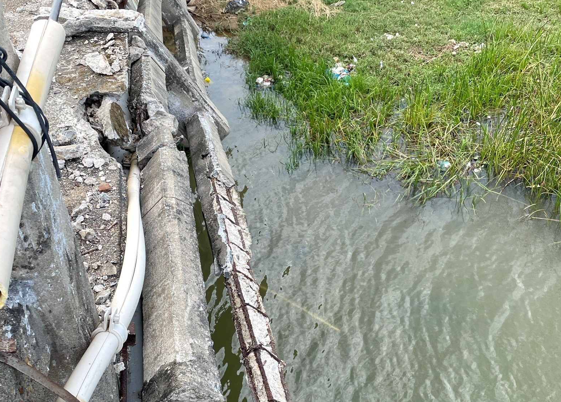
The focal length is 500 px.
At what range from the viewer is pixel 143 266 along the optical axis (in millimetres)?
2329

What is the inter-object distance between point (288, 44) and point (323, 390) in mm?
4497

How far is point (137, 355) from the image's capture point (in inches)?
94.4

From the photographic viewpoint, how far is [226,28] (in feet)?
24.1

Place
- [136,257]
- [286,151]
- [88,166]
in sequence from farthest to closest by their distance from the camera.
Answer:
[286,151] > [88,166] > [136,257]

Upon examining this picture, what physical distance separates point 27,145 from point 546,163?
4205mm

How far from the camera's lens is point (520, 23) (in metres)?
6.34

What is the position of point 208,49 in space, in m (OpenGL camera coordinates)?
(-1.00, 2.11, -6.91)

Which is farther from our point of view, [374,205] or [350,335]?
[374,205]

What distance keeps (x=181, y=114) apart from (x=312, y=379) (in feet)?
8.40

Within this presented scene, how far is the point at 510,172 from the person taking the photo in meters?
4.42

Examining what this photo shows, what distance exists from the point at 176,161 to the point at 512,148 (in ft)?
9.74

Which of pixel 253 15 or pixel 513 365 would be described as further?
pixel 253 15

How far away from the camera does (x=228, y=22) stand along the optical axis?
291 inches

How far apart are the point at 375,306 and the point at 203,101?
7.99 feet

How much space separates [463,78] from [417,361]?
313 cm

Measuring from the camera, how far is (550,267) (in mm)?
3770

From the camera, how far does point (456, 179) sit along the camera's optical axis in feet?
14.6

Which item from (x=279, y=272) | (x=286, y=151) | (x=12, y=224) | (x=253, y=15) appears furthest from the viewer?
(x=253, y=15)

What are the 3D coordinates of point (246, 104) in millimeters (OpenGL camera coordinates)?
(-391, 1090, -5638)

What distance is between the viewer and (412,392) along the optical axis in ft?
10.1

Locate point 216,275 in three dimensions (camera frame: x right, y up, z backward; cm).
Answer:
(-48, -55, -366)

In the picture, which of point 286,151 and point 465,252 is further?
point 286,151
